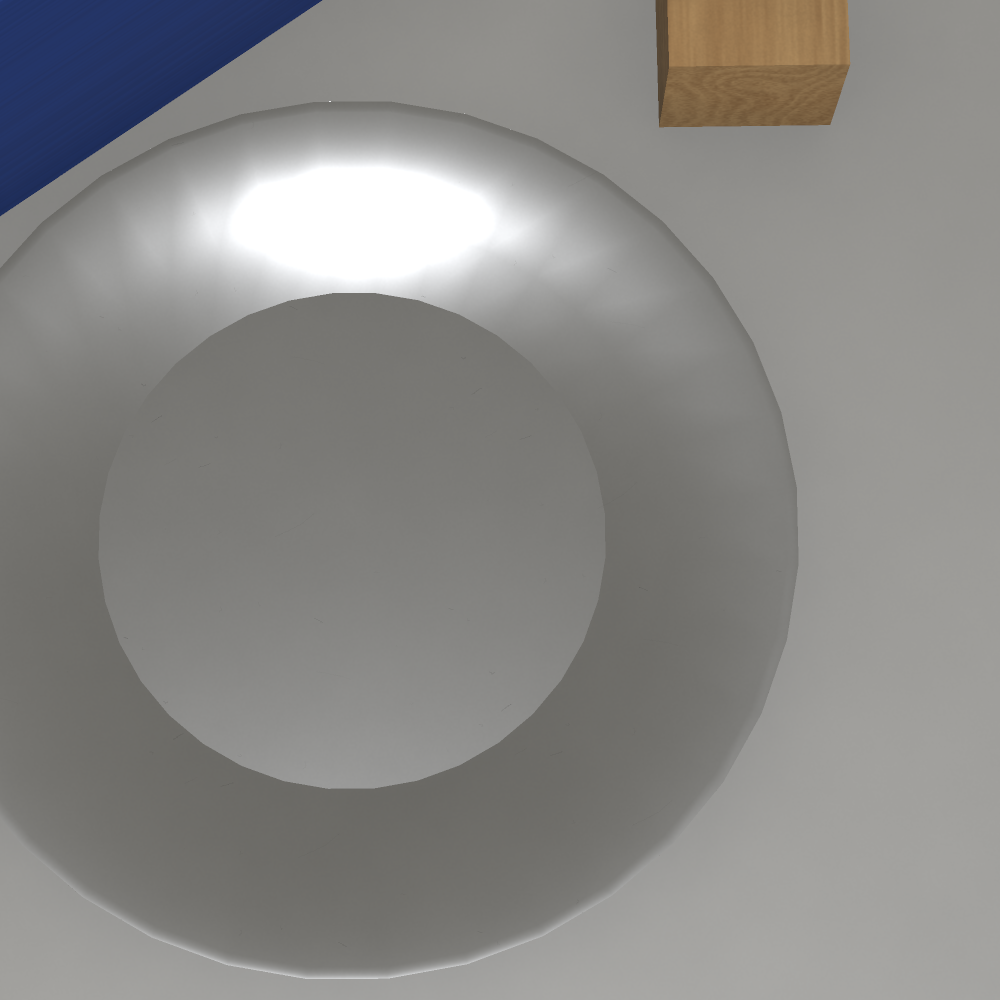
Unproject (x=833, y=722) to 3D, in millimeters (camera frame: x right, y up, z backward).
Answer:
(86, -57, -786)

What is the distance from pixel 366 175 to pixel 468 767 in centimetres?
15.8

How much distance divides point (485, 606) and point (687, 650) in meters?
0.05

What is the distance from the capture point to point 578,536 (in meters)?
0.79

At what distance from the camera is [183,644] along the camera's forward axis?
2.575ft

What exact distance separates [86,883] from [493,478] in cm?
14.8

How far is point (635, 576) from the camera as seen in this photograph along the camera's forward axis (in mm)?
786

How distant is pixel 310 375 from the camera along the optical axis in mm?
801

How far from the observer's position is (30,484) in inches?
31.00

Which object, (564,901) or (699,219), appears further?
(699,219)

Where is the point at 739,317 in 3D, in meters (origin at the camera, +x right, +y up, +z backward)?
(0.064, 0.048, -0.809)

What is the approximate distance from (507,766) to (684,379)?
11.1 cm

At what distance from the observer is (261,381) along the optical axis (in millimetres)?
800

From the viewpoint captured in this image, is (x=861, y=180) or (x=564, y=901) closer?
(x=564, y=901)

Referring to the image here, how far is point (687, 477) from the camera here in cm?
78.8

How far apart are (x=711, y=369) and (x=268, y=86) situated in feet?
0.47

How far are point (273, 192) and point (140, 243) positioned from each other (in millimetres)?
37

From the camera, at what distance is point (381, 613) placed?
2.582 feet

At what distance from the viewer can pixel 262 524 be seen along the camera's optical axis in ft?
2.60

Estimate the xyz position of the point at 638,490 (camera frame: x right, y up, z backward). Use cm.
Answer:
(3.6, 0.2, -79.1)
